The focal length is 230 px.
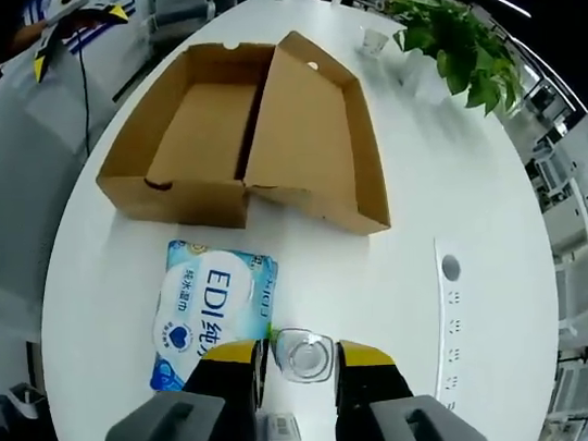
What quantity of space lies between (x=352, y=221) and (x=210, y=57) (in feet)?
1.168

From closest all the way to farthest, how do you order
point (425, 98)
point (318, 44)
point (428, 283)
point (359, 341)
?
point (359, 341)
point (428, 283)
point (425, 98)
point (318, 44)

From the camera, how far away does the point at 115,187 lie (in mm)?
169

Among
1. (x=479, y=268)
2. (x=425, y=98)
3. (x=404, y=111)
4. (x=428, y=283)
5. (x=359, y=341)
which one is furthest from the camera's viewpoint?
(x=425, y=98)

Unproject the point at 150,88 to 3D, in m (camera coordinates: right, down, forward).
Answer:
(-0.182, -0.171, 0.215)

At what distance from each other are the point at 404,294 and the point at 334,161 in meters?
0.188

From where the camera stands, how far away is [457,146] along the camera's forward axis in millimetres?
411

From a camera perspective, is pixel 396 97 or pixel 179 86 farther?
pixel 396 97

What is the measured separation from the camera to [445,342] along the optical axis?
0.750ft

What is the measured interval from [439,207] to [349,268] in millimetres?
200

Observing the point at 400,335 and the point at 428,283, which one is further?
the point at 428,283

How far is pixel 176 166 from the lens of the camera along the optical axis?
0.891 ft

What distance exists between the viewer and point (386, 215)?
0.792ft

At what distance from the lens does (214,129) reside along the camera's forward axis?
1.006 feet

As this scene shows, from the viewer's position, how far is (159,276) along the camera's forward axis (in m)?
0.216

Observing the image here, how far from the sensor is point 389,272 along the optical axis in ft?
0.850

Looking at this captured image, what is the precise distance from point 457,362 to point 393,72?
68.7cm

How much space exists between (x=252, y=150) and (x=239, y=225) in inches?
3.48

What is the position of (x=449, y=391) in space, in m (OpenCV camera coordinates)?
(0.218, 0.235, 0.197)

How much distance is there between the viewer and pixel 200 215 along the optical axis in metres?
0.221

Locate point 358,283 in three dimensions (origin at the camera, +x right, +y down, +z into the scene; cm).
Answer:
(7.3, 7.1, 24.7)

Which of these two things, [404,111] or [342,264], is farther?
[404,111]

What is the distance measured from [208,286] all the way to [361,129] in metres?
0.290
